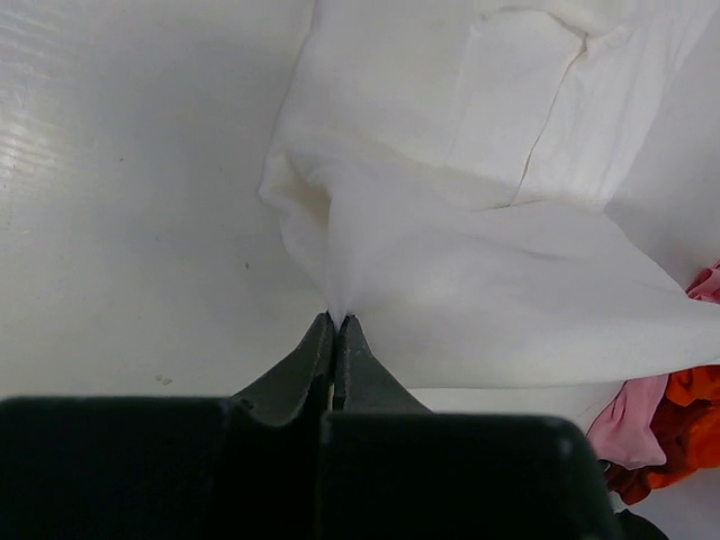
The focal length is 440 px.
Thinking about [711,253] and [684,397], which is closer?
[711,253]

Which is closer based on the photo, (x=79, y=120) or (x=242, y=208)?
(x=79, y=120)

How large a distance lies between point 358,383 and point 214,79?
0.160 metres

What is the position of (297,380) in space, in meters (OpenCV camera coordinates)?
(-0.012, 0.022, 0.089)

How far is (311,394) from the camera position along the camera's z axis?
8.1 centimetres

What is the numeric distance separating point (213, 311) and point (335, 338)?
143 millimetres

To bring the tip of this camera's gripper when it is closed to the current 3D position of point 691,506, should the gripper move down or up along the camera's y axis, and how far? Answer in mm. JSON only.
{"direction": "down", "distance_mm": 349}

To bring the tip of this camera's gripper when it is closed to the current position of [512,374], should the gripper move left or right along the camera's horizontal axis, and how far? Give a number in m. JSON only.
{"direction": "right", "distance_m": 0.071}

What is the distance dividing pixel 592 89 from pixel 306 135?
19.2 cm

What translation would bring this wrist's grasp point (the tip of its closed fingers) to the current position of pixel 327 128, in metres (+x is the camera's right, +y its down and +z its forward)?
(-0.009, -0.090, 0.073)

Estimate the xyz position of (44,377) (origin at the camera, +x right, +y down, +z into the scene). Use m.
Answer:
(-0.160, 0.053, 0.222)

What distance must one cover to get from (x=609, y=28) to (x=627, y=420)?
0.450m

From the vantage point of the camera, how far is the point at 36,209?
18.5 centimetres

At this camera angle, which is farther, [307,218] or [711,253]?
[711,253]

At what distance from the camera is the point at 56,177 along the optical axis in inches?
7.20

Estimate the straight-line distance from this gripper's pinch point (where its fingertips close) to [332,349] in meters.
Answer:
0.036

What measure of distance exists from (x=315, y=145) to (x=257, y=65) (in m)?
0.045

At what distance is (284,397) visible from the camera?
0.261 ft

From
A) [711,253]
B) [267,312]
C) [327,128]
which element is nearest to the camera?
[327,128]

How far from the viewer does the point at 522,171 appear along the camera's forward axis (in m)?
0.288

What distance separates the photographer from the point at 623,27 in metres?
0.268

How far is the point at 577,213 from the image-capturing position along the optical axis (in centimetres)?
32.0

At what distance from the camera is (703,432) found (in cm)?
57.8

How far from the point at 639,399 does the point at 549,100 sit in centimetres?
41.5

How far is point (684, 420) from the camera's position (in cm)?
52.9

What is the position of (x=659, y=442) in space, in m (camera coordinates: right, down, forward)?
(0.375, 0.211, 0.542)

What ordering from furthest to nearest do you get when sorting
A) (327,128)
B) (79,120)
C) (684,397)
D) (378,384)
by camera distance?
(684,397), (327,128), (79,120), (378,384)
